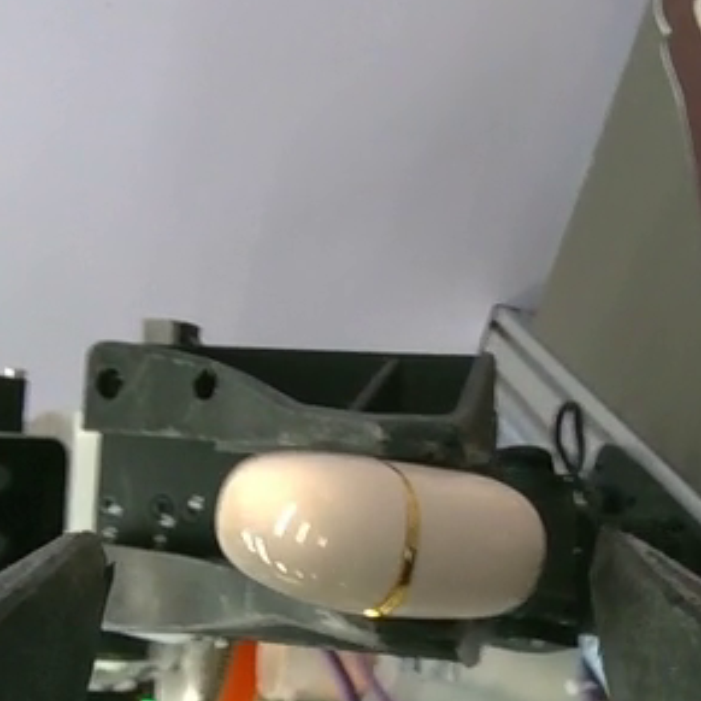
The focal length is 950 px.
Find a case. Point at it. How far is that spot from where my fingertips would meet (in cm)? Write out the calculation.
Where the fingertips would meet: at (349, 550), depth ≈ 14.9 cm
Case: at (379, 538), depth ≈ 12.8 cm
Ahead = object depth − fingertip depth = 12.8 − 14.9 = -2.1 cm
Right of the fingertips ≈ 0.5 cm
Down from the fingertips ≈ -0.4 cm
Distance = √(ahead² + right² + down²) = √((-2.1)² + 0.5² + (-0.4)²) = 2.2 cm
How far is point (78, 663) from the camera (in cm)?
12.0
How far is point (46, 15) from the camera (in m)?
0.58
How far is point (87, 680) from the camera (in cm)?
12.5
